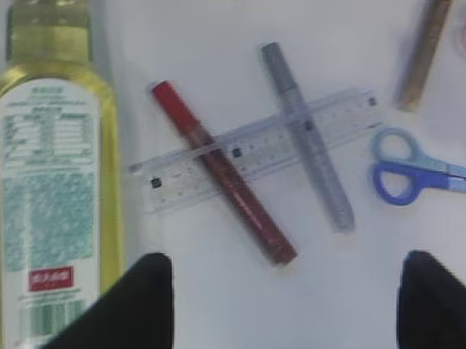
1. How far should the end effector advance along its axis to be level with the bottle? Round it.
approximately 14 cm
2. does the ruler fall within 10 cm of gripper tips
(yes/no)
no
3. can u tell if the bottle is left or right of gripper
left
